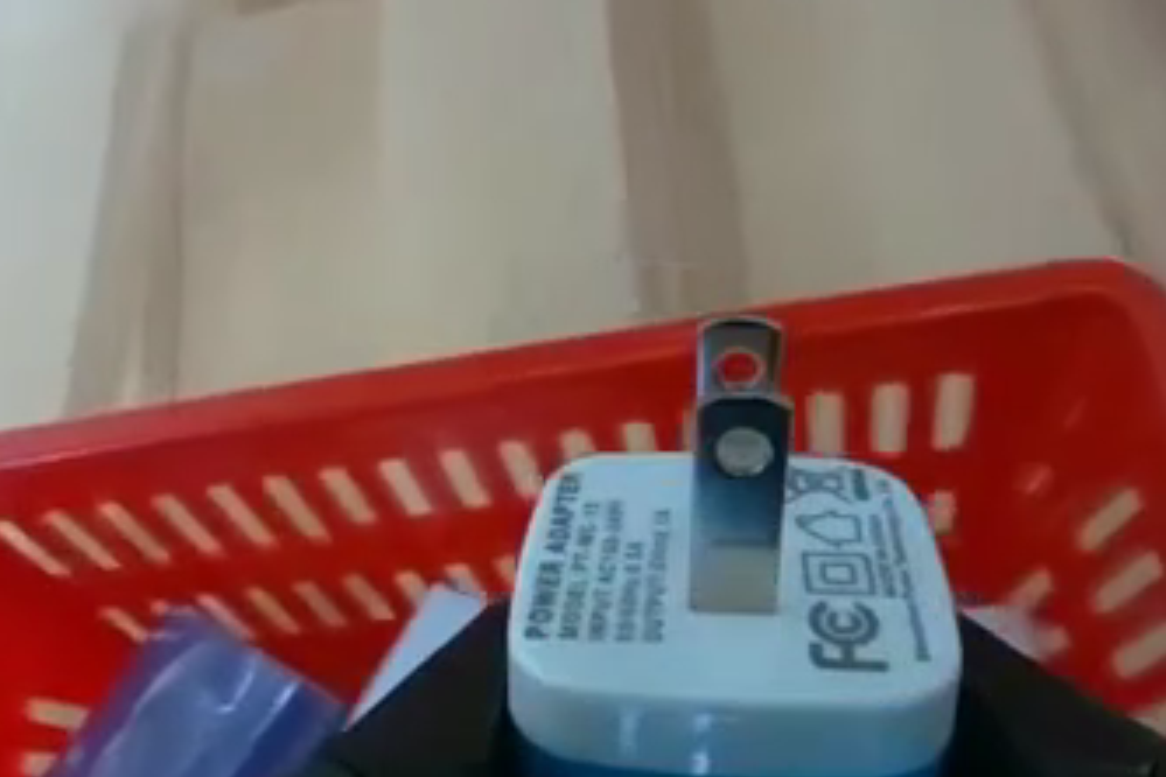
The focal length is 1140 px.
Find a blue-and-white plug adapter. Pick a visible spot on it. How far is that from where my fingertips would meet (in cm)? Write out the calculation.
Where the fingertips would meet: pixel (714, 646), depth ~ 11.0 cm
Blue-and-white plug adapter: pixel (733, 614), depth ~ 7.8 cm
Forward = object depth - fingertip depth = 7.8 - 11.0 = -3.2 cm
Right of the fingertips ~ -0.2 cm
Down from the fingertips ~ -0.8 cm
Total distance = sqrt(forward**2 + right**2 + down**2) = sqrt((-3.2)**2 + (-0.2)**2 + (-0.8)**2) = 3.3 cm
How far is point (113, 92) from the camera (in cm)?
20.9
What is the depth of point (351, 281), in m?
0.18
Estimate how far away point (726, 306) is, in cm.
16.9
